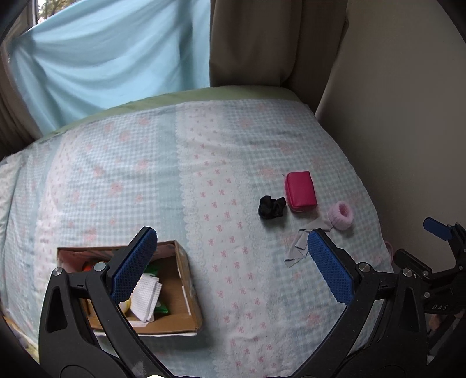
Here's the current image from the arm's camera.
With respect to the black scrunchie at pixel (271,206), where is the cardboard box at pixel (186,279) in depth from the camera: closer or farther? closer
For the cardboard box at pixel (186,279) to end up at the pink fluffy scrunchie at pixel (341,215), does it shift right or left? right
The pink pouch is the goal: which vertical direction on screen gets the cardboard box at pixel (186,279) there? up
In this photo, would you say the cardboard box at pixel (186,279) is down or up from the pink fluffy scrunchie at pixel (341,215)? down
